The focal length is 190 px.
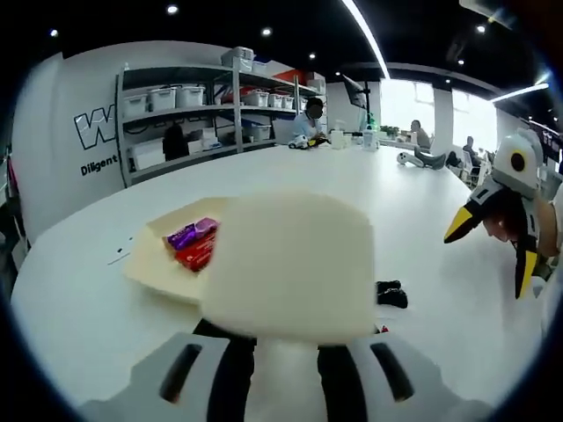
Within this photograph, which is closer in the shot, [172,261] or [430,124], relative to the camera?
[172,261]

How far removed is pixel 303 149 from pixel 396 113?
4735 mm

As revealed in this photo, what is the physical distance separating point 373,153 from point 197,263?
1094 mm

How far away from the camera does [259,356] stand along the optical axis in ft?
0.321

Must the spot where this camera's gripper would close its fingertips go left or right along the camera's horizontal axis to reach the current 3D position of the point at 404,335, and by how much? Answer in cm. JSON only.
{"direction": "right", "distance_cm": 9.4}

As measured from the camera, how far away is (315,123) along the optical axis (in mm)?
1985

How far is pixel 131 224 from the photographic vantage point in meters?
0.274

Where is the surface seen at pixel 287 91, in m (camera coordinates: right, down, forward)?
(0.031, -2.493, 3.317)

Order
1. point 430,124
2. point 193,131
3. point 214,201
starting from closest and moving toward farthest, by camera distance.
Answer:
point 214,201 < point 193,131 < point 430,124

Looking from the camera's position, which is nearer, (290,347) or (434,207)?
(290,347)

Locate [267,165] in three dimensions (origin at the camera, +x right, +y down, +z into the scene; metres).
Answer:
(-0.066, -0.167, 0.668)

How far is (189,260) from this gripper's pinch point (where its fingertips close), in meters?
0.100

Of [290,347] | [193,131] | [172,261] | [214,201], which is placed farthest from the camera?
[193,131]

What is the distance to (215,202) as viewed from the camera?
0.282 meters

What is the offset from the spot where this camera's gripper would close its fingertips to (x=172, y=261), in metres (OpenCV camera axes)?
(-0.125, 0.007, 0.053)

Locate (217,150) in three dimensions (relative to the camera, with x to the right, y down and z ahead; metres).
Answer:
(-0.823, -0.729, 2.062)

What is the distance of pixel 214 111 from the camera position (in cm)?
202.5

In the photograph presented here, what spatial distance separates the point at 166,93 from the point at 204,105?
481mm

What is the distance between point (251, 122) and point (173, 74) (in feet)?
5.693

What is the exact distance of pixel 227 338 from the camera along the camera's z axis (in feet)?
0.205

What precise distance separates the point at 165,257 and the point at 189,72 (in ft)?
7.809

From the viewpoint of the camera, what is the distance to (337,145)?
107.7 cm

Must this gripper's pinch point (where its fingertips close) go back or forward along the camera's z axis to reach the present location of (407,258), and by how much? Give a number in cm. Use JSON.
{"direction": "forward", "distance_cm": 5.4}

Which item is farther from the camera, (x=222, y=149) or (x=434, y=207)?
(x=222, y=149)

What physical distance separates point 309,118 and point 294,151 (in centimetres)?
120.9

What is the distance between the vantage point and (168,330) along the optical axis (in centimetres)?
10.7

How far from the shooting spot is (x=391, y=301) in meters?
0.123
